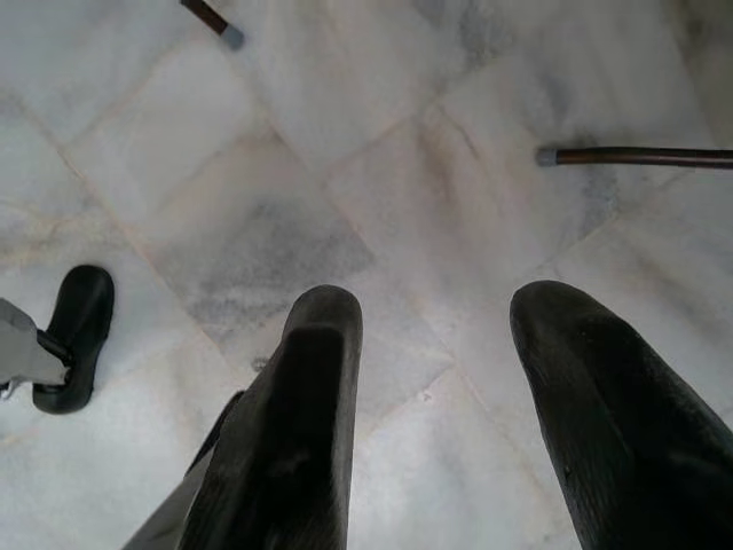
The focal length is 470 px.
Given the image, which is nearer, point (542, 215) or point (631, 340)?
point (631, 340)

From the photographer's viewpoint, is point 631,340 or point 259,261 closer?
point 631,340

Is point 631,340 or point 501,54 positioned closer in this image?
point 631,340

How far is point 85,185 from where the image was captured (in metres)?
0.62

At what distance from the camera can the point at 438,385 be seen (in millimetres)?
641

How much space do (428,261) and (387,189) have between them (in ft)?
0.38

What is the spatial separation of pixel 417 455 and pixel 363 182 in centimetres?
38.3

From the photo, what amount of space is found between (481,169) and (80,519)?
0.72 metres

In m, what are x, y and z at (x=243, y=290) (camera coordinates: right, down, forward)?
(-0.168, 0.027, 0.629)

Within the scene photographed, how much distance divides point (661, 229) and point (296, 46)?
57.2 cm

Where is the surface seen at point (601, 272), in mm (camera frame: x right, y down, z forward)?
(332, 2, 651)

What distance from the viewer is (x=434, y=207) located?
25.27 inches

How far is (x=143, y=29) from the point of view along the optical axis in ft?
2.02

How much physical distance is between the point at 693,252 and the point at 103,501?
2.905 feet

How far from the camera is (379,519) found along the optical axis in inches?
24.97

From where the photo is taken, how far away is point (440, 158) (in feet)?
2.10

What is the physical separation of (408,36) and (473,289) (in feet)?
1.19

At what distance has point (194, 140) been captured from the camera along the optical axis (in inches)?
24.63

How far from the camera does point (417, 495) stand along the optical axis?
25.09 inches

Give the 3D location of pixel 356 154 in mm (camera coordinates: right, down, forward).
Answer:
(-14, -161, 636)

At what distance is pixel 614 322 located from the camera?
7.8cm
